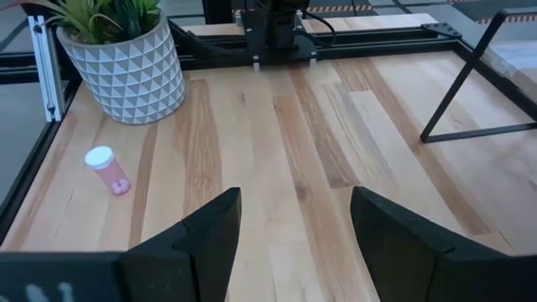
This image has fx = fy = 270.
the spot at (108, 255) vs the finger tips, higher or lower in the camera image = lower
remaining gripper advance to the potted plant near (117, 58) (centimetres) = 24.4
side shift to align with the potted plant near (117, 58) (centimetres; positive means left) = +19.5
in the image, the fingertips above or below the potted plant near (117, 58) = below
